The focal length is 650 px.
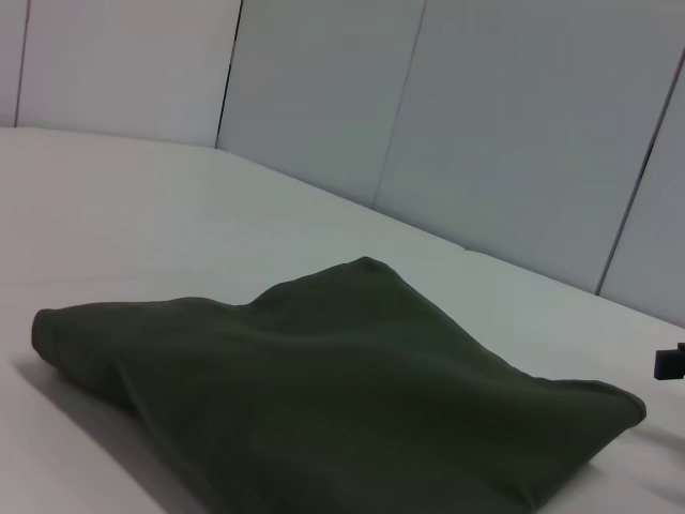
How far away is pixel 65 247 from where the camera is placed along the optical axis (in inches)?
21.32

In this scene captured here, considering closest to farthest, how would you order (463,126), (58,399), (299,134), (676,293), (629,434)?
(58,399) < (629,434) < (676,293) < (463,126) < (299,134)

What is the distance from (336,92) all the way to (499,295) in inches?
20.72

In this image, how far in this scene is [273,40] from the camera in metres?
1.183

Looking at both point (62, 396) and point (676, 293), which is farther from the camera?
point (676, 293)

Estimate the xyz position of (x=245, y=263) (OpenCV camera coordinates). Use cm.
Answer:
(-8.5, 0.3, 61.6)

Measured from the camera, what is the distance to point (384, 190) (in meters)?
1.066

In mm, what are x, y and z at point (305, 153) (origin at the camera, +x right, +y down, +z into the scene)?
(-53, -192, 1161)

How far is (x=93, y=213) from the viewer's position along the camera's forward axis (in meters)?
0.659

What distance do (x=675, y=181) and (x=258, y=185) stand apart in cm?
58.2

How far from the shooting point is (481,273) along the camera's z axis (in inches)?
32.56

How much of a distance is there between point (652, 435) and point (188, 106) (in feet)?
3.221

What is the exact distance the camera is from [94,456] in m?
0.291

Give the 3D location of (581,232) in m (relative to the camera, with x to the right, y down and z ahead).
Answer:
(0.329, -0.038, 0.877)

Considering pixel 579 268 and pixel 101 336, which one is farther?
pixel 579 268

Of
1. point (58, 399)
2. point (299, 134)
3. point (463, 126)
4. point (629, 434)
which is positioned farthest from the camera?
point (299, 134)

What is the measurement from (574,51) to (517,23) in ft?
0.309

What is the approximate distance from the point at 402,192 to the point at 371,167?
7.4cm

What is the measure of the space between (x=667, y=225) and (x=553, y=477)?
56.4 cm

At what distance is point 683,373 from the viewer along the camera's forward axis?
49.8cm

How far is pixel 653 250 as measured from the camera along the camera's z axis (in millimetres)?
824

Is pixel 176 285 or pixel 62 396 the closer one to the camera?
pixel 62 396

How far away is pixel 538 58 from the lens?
90.1 cm
